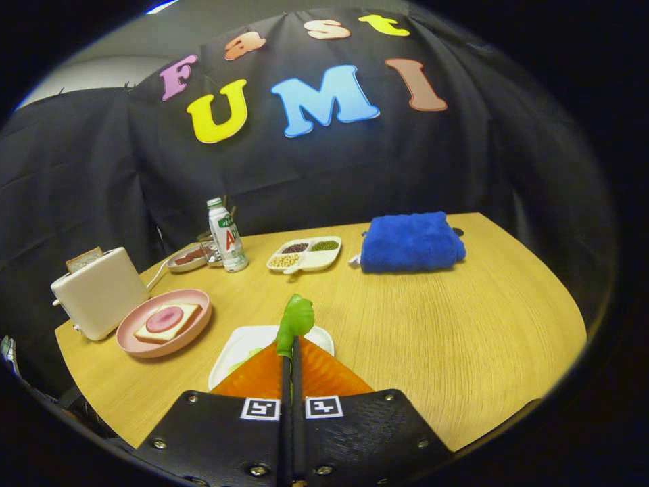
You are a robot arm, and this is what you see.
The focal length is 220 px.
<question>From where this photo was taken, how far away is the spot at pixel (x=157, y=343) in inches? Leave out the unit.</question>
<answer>9.5</answer>
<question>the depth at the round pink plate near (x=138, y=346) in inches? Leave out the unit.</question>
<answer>9.1</answer>
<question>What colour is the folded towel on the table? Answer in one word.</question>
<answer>Blue</answer>
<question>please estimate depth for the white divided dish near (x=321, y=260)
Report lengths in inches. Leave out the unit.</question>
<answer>18.1</answer>
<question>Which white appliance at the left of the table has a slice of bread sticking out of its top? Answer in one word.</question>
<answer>Toaster</answer>
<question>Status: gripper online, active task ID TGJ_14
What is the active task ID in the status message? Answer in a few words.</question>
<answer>TGJ_14</answer>
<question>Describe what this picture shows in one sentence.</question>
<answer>A gripper holds a green object over a wooden table set with a toaster, plates of food, a bottle and a folded cloth, in front of a black curtain with colourful letters.</answer>
